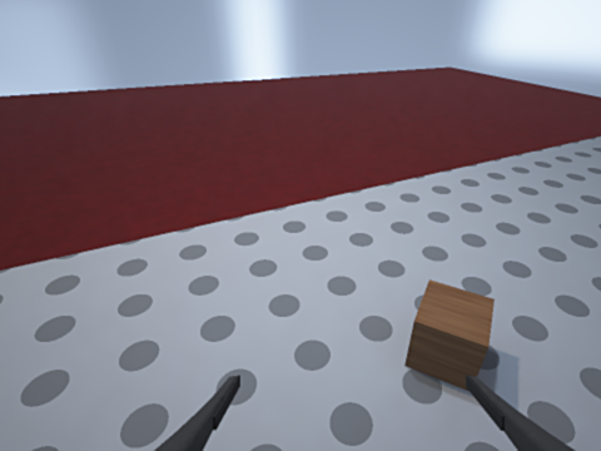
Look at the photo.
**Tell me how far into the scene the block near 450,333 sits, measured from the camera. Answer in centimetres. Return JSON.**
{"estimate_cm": 17.9}

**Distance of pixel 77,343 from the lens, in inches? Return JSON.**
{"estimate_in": 9.2}

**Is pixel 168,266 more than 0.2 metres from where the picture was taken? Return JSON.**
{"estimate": true}

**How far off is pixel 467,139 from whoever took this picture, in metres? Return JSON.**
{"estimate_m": 2.475}

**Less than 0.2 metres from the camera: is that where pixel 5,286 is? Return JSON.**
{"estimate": false}

